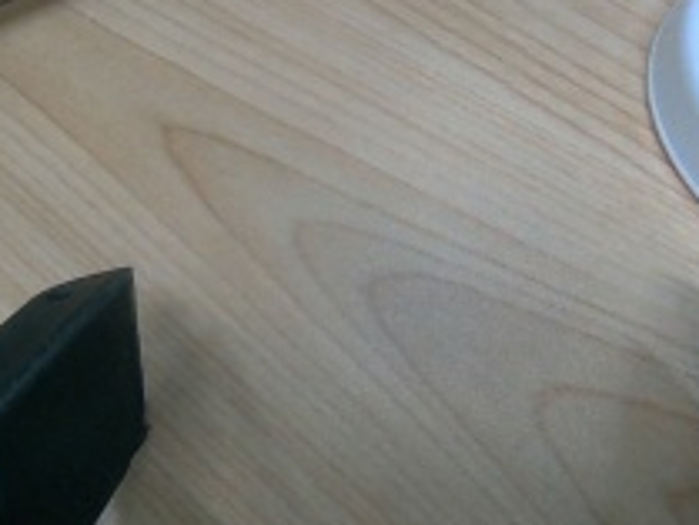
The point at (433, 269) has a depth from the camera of 11.2 centimetres.
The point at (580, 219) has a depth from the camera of 11.7 centimetres.
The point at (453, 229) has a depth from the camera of 11.6 centimetres.
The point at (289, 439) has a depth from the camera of 10.0 centimetres.
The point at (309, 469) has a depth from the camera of 9.8 centimetres.
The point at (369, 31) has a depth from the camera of 13.7 centimetres.
